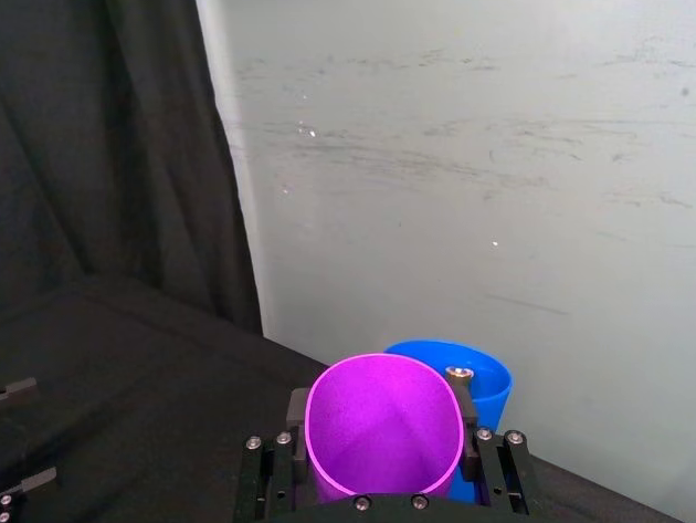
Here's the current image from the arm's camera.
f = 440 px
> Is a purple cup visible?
yes
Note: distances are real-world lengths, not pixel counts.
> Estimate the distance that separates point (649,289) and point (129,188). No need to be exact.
79cm
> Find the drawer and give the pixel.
not found
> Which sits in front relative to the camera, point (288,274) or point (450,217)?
point (450,217)
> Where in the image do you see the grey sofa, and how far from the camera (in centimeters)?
not in view
